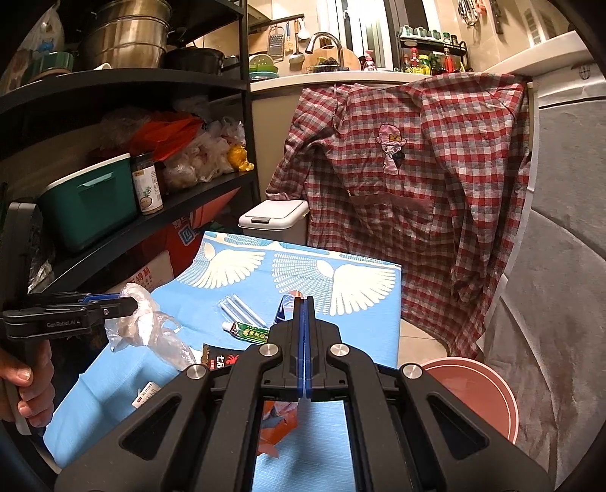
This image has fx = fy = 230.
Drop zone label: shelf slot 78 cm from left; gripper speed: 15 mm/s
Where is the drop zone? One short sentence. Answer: The drop zone is the shelf slot 78 cm from the left.
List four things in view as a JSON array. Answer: ["checked garment", "green tub", "stacked metal pots", "tap"]
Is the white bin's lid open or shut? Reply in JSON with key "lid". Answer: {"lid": "shut"}
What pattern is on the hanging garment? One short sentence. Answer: It has a red, white and dark checked pattern.
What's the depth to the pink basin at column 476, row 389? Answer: Roughly 27.2 cm
